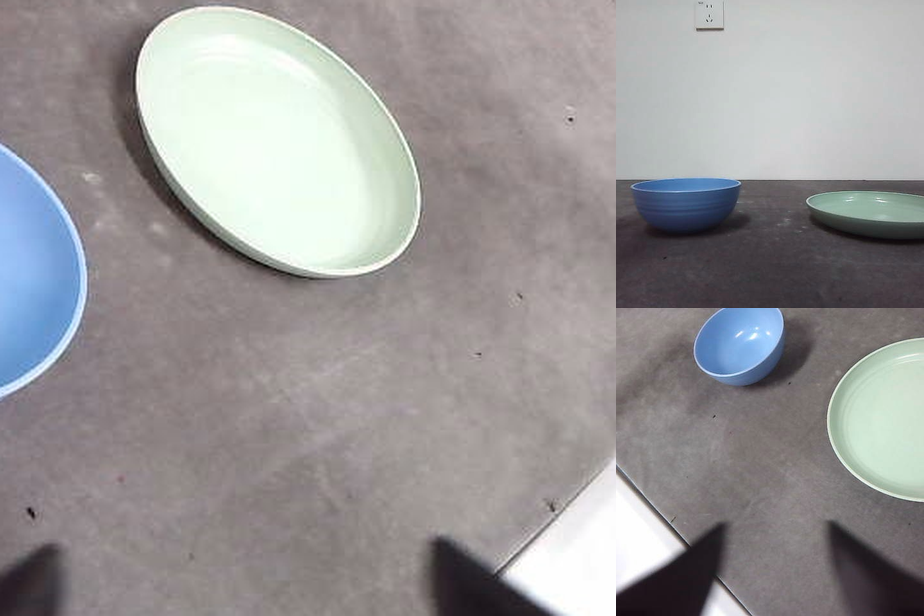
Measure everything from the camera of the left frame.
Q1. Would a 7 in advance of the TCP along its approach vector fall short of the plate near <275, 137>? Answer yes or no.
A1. Yes.

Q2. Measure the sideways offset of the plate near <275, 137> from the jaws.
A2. Right by 0.7 in.

